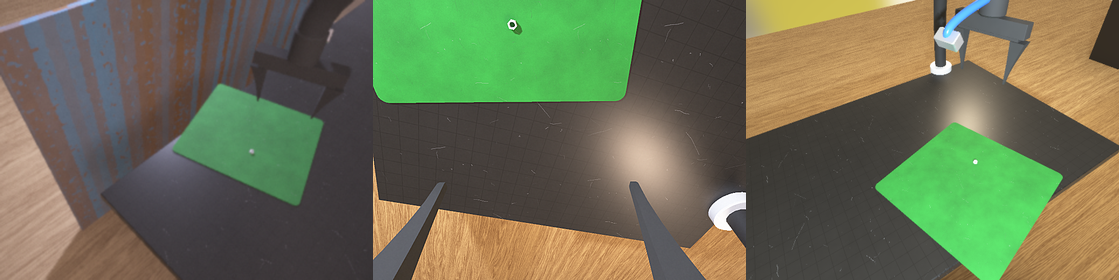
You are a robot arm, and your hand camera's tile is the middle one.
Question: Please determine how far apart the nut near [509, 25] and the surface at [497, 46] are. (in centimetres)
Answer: 3.1 cm

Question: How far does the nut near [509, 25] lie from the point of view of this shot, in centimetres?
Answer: 28.1 cm

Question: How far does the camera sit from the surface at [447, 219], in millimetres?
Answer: 1589 mm

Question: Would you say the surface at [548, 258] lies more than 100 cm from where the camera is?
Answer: yes

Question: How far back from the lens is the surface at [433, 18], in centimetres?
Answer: 27.7 cm

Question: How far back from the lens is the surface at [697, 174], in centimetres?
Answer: 43.7 cm

